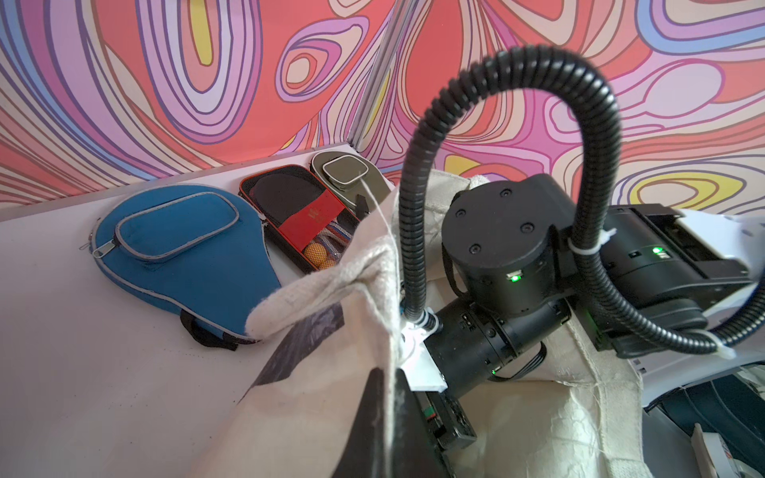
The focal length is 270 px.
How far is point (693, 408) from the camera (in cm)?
62.2
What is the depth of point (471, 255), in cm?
14.3
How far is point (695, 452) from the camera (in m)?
0.594
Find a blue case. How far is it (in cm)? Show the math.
Position in the image: (176, 244)
Edge pixels: (158, 307), (236, 196)
Apparent span = √((236 − 158)² + (307 − 196)²) = 136 px
True span ≈ 19.8 cm
Distance = focal length × true span ÷ apparent span = 270 × 19.8 ÷ 136 = 39.3 cm
